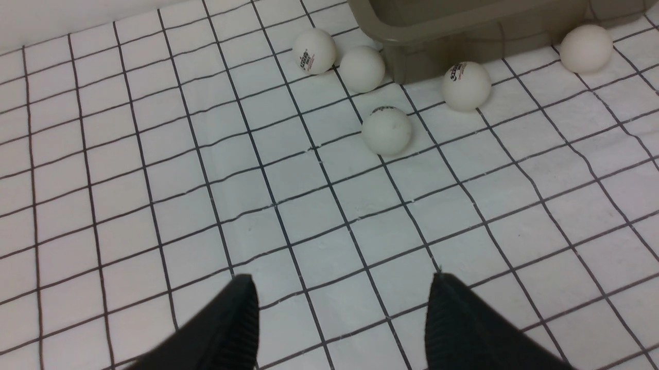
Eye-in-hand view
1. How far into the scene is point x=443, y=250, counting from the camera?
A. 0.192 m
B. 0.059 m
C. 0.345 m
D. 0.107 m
C
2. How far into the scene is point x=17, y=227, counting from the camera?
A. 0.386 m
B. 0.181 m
A
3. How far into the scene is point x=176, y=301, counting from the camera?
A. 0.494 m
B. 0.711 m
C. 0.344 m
C
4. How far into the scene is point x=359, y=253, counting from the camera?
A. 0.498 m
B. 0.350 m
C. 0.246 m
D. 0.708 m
B
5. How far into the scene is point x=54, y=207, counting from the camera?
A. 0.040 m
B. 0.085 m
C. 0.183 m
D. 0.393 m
D
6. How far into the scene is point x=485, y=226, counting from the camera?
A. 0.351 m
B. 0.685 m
A
